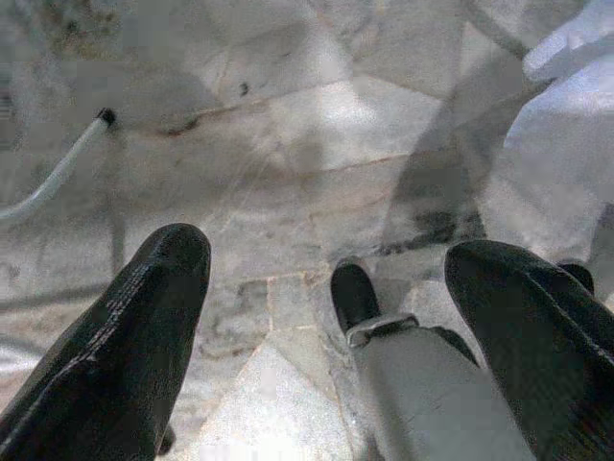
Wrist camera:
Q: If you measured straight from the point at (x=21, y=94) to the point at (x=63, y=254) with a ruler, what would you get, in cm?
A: about 31.2 cm
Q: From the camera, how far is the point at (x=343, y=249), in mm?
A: about 632 mm
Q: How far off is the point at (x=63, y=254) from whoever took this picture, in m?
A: about 0.672 m
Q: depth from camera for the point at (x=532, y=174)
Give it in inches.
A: about 24.3 in
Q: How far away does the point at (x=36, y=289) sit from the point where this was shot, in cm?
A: about 67.3 cm
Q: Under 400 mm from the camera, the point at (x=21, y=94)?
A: no
